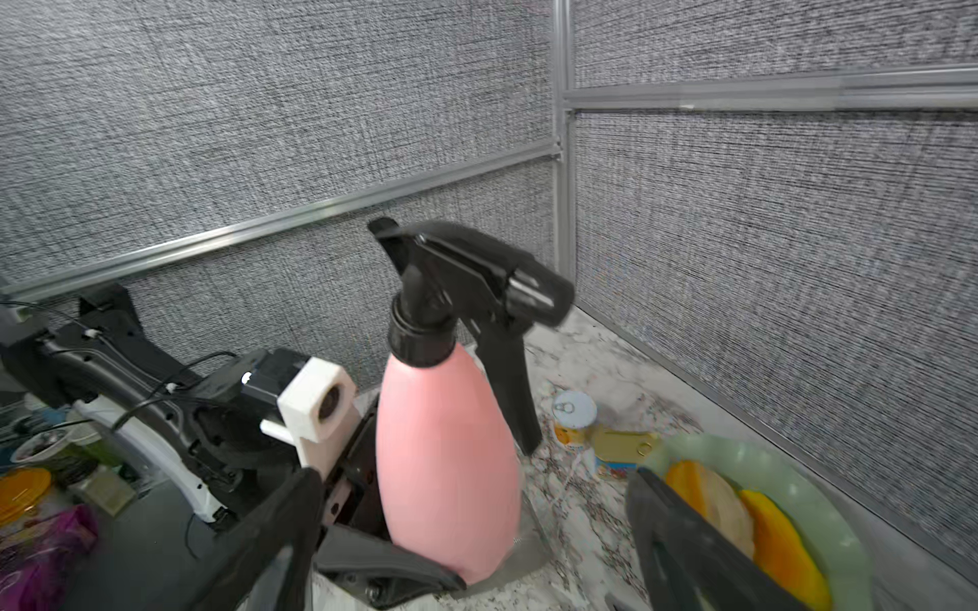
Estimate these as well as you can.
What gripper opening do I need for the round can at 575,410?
64 mm
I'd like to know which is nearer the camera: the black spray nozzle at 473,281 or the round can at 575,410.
the black spray nozzle
